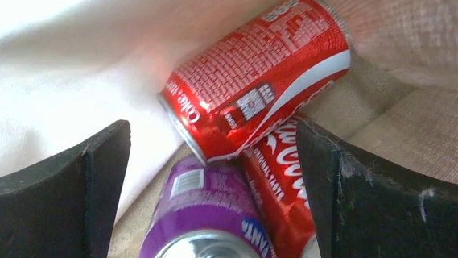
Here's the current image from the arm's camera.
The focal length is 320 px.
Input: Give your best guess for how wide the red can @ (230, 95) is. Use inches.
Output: 2.3 inches
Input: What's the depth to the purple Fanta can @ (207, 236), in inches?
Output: 5.3 inches
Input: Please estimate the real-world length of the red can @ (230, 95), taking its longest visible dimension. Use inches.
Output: 4.2 inches
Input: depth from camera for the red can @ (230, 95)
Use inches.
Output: 6.5 inches
